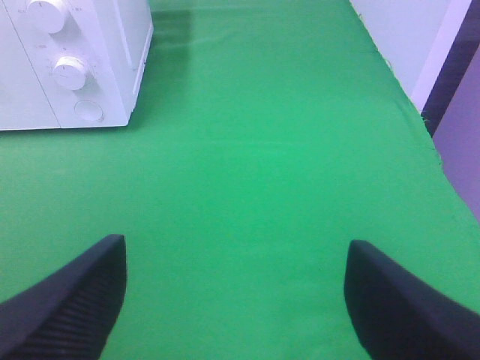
To keep the oven seen at 112,45 in the shot while discarding one half, right or left, which half goes?
Right
Does the right side of the frame lie nearer to the oven seen at 112,45 than the left side does?
No
Which side, left or right, should the arm veer to avoid clipping the button seen at 88,111?
Right
If someone looks at a mirrored copy of this photo, which side, right or left, should they search for the top knob seen at 46,11?
Right
